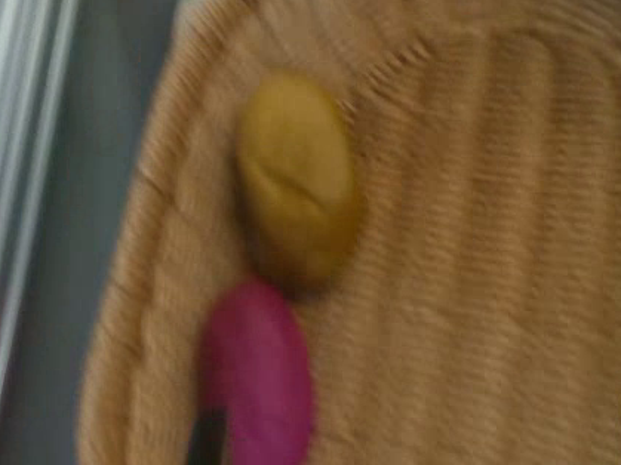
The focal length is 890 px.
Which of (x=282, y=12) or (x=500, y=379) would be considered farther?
(x=282, y=12)

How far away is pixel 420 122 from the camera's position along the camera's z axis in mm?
422

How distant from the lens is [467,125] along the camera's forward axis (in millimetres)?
415

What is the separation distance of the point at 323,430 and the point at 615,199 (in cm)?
15.5

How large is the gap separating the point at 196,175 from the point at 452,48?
135mm

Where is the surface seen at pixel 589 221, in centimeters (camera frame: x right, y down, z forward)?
(11.5, -0.4, 38.3)

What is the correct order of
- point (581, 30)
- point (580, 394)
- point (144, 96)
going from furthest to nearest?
1. point (144, 96)
2. point (581, 30)
3. point (580, 394)

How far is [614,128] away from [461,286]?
0.093 m

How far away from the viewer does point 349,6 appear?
17.19 inches

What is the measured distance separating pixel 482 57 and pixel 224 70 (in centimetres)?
11.9

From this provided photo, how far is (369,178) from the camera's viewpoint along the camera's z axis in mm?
418

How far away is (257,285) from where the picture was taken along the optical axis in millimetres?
387

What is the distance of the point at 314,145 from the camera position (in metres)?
0.380

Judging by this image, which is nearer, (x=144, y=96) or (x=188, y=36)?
(x=188, y=36)

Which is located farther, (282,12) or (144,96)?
(144,96)

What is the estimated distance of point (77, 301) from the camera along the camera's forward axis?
0.766 metres

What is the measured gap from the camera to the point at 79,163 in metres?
0.779

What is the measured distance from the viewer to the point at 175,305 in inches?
15.09

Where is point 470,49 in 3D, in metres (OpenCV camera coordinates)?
(0.074, -0.085, 0.428)

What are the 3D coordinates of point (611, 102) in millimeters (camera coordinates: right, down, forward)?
(128, -55, 398)

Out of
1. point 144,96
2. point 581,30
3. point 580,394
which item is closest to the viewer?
point 580,394

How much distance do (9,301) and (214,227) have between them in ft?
0.815

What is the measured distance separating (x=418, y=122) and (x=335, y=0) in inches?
2.80
